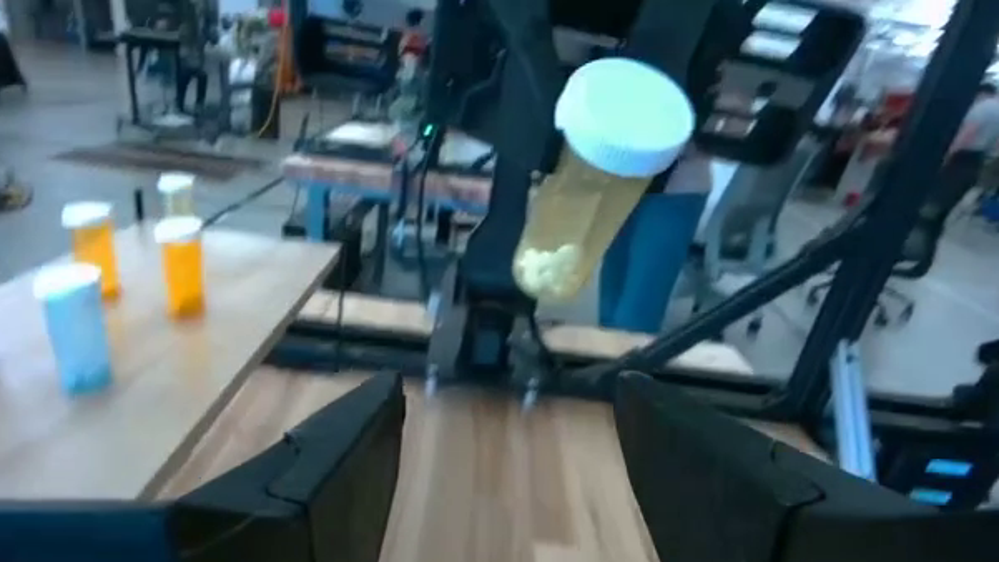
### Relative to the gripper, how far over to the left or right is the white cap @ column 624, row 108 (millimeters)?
right 22 millimeters

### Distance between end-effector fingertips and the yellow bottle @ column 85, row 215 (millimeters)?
363 millimeters

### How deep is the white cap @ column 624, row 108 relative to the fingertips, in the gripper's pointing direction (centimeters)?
2.5 centimeters

